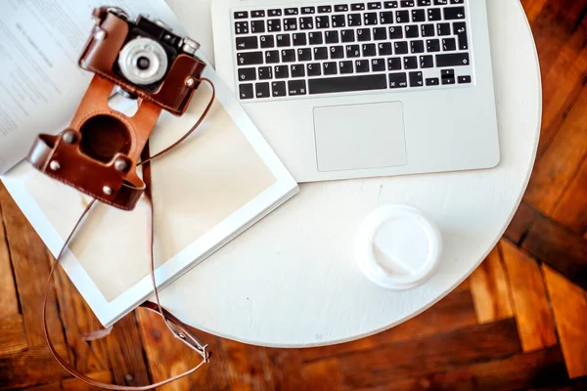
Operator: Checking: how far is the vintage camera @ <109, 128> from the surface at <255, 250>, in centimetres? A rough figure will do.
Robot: 22 centimeters
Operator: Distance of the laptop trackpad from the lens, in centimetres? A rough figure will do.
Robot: 99 centimeters
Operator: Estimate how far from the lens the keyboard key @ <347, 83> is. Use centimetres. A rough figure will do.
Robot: 99 centimeters
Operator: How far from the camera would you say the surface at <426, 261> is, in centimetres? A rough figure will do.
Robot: 95 centimeters
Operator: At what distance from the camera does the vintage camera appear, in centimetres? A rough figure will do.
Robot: 97 centimeters
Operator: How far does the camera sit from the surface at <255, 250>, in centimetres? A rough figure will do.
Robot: 99 centimeters
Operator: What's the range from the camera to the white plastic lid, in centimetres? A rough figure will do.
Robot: 95 centimeters
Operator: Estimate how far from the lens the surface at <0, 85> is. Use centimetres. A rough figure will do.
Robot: 99 centimeters
